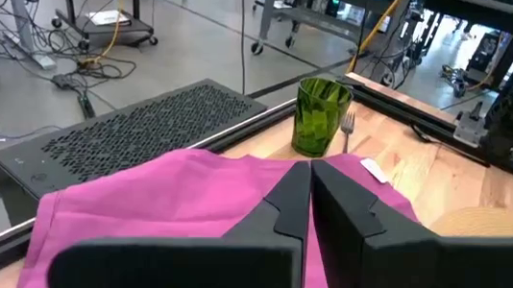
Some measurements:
1. Ranking the green cup and the metal fork by distance from the camera, which comes out farther?
the metal fork
2. Ignore everything else; how wide is the green cup? Roughly is fine.
8 cm
3. How long is the green cup from one end to the other? Roughly is fine.
13 cm
4. How far off is the purple cloth napkin from whoever took this picture? Roughly is fine.
40 cm
5. So how far is the green cup at (311,112) from the metal fork at (348,128)? Roughly is fine.
16 cm
